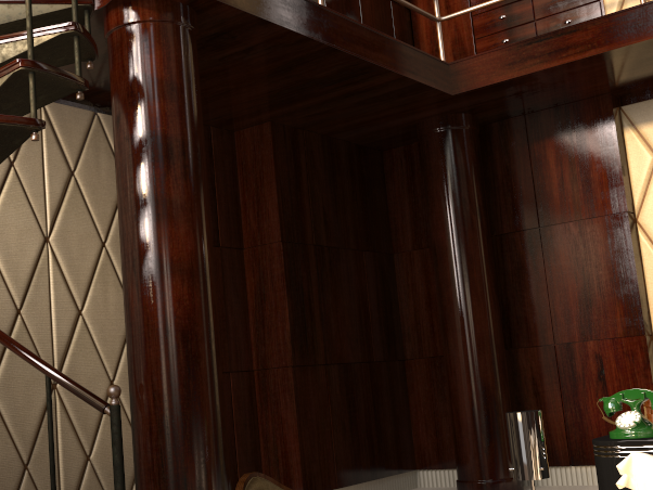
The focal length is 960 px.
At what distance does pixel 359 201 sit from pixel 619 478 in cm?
293

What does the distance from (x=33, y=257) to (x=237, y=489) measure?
1.23 meters

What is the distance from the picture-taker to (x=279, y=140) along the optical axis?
4814 mm

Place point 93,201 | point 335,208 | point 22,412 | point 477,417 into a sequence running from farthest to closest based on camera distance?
point 335,208, point 477,417, point 93,201, point 22,412

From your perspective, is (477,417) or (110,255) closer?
(110,255)

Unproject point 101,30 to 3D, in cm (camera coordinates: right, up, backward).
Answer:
(-81, 77, -342)

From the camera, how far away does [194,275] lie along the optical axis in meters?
3.11

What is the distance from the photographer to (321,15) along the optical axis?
381 cm

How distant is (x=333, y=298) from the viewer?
4980 millimetres

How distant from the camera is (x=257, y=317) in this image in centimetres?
474

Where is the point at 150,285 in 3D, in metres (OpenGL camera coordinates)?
(-0.57, -0.13, -3.07)

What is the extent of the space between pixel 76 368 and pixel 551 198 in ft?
8.47

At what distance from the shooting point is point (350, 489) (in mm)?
4861

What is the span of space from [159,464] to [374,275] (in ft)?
8.32

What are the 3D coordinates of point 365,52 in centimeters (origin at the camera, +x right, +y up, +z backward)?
(16, 81, -404)

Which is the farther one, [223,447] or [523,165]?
[523,165]

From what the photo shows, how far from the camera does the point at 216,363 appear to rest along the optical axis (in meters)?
3.13

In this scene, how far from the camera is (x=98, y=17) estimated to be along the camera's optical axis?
3302 millimetres

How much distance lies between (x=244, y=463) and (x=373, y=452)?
0.80 metres

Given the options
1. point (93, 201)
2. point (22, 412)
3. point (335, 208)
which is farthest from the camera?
point (335, 208)

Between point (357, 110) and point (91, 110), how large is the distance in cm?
130

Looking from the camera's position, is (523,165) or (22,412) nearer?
(22,412)

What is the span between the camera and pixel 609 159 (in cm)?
487
